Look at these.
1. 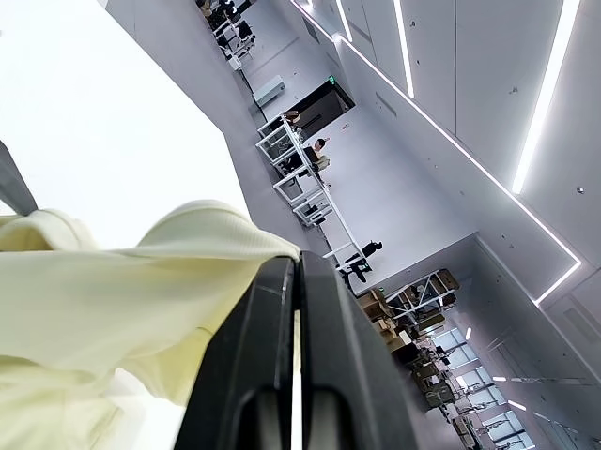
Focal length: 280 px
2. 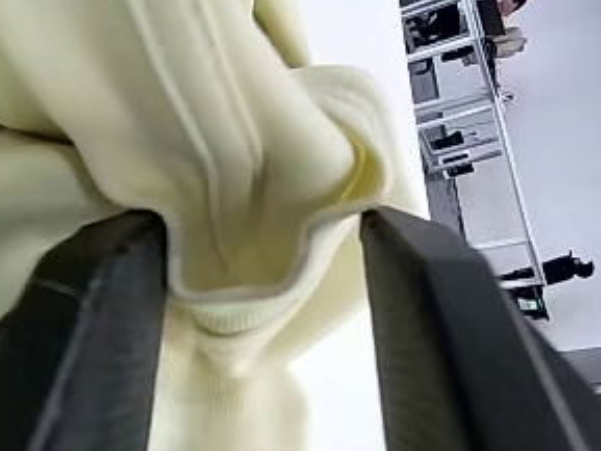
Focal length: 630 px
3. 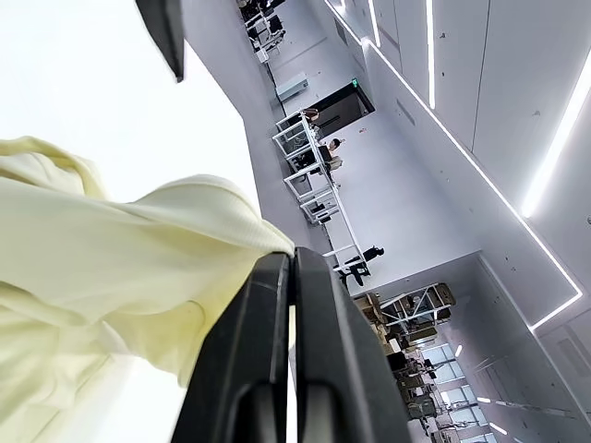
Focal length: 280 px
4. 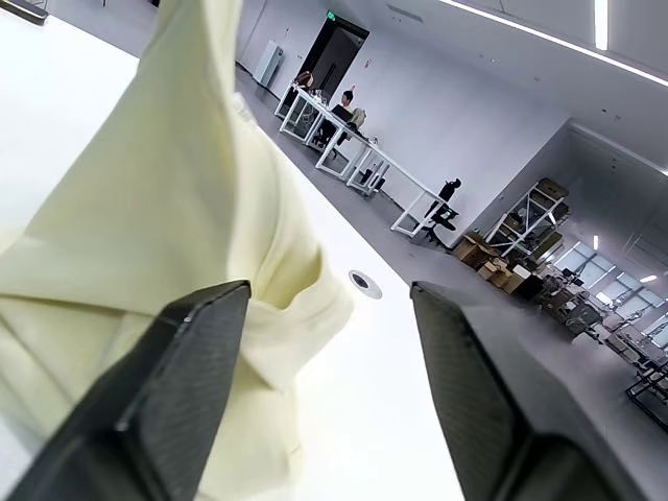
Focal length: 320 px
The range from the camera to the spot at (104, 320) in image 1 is 12.5 cm.
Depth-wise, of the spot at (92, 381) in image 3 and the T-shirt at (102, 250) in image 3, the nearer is the T-shirt at (102, 250) in image 3.
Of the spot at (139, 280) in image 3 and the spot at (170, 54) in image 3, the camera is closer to the spot at (139, 280) in image 3.
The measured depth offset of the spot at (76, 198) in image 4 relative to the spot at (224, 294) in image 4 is 5.1 cm.
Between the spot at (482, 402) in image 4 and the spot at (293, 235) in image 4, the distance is 9.3 cm.
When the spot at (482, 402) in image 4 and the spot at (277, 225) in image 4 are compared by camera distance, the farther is the spot at (277, 225) in image 4.
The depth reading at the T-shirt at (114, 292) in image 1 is 12.0 cm.
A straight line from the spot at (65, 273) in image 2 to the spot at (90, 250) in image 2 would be 0.6 cm long.
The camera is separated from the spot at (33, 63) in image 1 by 31.7 cm.
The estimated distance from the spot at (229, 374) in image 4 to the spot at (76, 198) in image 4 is 11.2 cm.
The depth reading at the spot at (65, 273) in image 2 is 7.1 cm.
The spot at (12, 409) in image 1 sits 15.7 cm from the camera.
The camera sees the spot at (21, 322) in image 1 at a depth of 12.5 cm.
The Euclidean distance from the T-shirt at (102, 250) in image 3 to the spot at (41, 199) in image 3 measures 3.1 cm.
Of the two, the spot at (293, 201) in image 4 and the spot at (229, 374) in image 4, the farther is the spot at (293, 201) in image 4.
